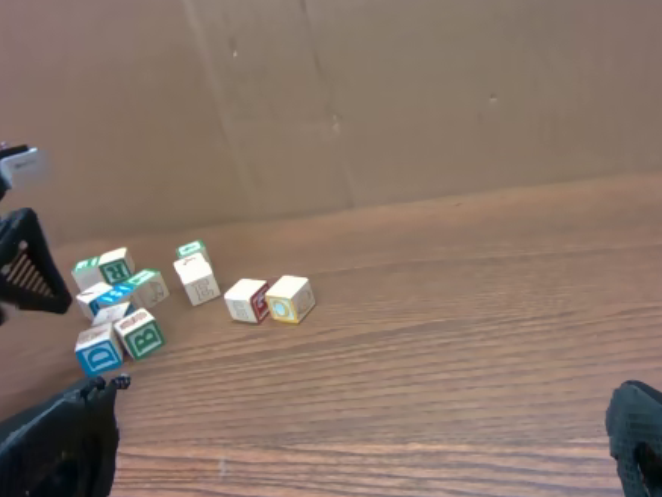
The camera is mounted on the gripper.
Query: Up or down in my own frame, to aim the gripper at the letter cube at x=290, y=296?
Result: For pointing at the letter cube at x=290, y=296, the required vertical shift in gripper coordinates is down.
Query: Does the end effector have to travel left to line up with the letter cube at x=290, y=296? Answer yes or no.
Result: yes
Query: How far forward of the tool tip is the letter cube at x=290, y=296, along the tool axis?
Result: The fingertips would come level with the letter cube at x=290, y=296 after a forward move of 29.4 centimetres.
